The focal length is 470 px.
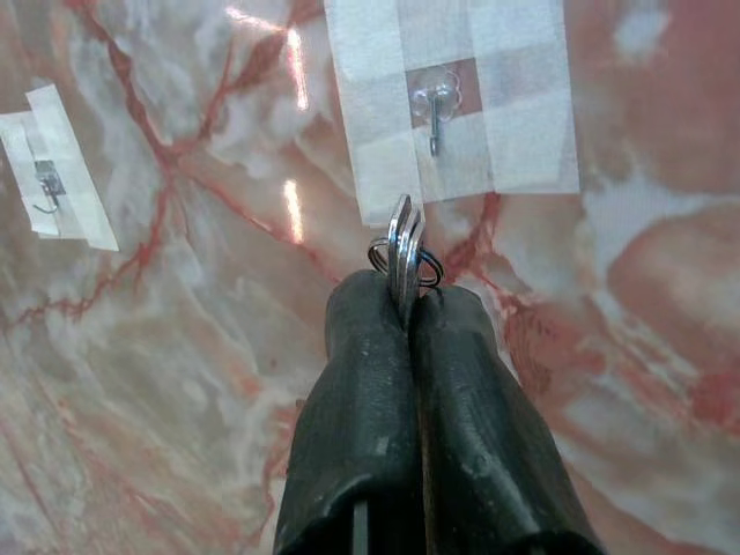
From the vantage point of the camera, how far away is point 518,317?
224mm

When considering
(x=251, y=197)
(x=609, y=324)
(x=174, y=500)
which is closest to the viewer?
(x=609, y=324)

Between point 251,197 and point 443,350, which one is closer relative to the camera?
point 443,350

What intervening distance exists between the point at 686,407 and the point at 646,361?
0.028 metres

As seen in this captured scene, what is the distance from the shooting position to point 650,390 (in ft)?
0.691

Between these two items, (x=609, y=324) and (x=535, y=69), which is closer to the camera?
(x=535, y=69)

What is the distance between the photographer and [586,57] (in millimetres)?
174

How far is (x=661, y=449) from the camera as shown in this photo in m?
0.219

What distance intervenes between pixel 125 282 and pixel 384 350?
33.1cm

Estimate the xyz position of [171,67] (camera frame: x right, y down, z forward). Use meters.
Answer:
(-0.111, -0.115, 0.257)

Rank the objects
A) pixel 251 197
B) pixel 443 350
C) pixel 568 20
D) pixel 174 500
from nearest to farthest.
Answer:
1. pixel 443 350
2. pixel 568 20
3. pixel 251 197
4. pixel 174 500

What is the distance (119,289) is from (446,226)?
263mm

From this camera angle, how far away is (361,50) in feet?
0.687

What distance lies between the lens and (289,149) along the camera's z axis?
0.244m

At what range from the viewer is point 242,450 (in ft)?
1.183

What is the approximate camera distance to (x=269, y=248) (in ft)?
0.899

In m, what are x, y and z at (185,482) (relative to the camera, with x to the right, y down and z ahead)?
(-0.167, 0.186, 0.416)

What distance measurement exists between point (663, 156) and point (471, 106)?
0.252 feet

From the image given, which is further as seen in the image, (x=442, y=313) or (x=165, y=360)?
(x=165, y=360)

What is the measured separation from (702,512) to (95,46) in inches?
16.17

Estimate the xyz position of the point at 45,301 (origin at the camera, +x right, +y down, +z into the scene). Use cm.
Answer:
(-28.4, 2.3, 40.4)

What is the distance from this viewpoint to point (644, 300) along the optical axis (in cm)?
19.8

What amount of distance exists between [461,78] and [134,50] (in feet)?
0.625
